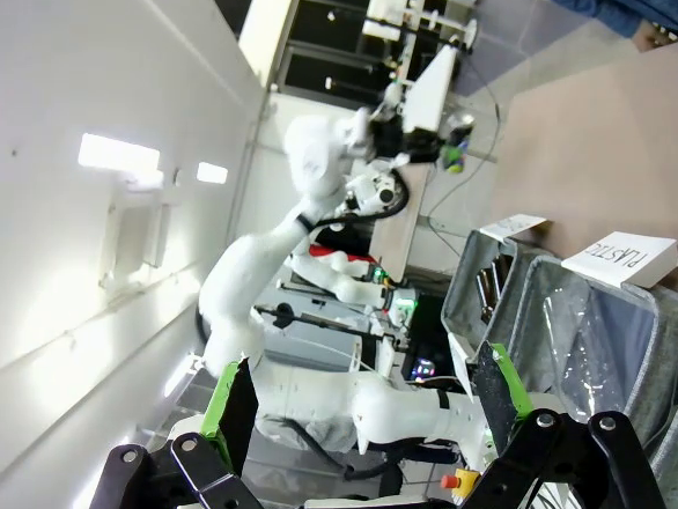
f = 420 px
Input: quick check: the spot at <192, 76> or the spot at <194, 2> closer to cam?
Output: That would be the spot at <194, 2>.
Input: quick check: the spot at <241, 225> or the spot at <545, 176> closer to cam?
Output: That would be the spot at <545, 176>.
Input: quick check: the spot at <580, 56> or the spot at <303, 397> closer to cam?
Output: That would be the spot at <303, 397>.
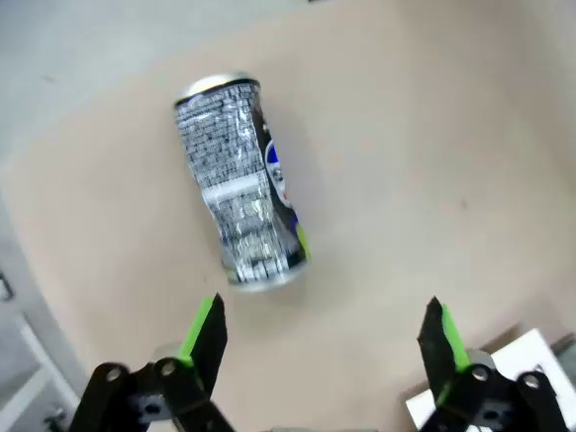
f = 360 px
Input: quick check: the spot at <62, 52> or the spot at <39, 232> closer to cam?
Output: That would be the spot at <39, 232>.
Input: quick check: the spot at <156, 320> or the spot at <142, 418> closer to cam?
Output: That would be the spot at <142, 418>.
